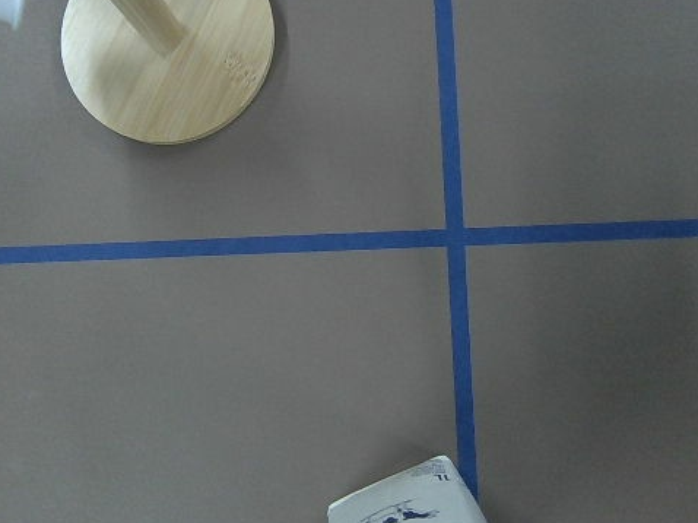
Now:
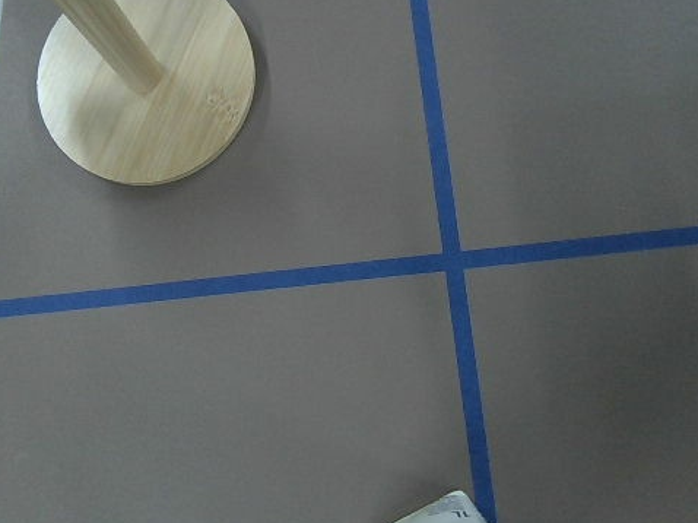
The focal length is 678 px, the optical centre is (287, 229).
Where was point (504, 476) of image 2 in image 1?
[487, 445]
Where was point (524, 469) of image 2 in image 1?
[508, 440]
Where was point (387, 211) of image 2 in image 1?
[395, 184]
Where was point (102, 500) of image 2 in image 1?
[106, 440]
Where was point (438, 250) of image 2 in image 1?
[442, 226]
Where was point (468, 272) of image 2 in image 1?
[468, 249]
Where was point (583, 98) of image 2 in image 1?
[598, 84]
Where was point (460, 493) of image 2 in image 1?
[444, 458]
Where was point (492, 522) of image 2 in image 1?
[473, 486]
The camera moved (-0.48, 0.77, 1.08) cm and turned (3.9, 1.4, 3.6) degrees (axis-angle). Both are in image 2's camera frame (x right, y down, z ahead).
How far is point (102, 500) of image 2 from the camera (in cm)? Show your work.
Same point in image 1: (106, 440)
Lens distortion: small
With the camera's turn undone = (106, 440) rotated by (-3.9, -1.4, -3.6) degrees = (99, 505)
Disparity in y = 505 - 500 = 5 px, too small to triangulate
Depth ≈ 36.8 cm
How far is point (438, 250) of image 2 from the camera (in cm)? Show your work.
Same point in image 1: (442, 226)
Lens distortion: small
With the camera's turn undone = (442, 226) rotated by (-3.9, -1.4, -3.6) degrees = (426, 263)
Disparity in y = 263 - 250 = 13 px
Pixels from centre = 263 - 229 = 34 px
Depth = (focal length × move down - pixels from centre × move ahead) / disparity = (678 × 0.77 - 34 × 1.08) / 13 = (522.06 - 36.72) / 13 = 485.34 / 13 = 37.3 cm
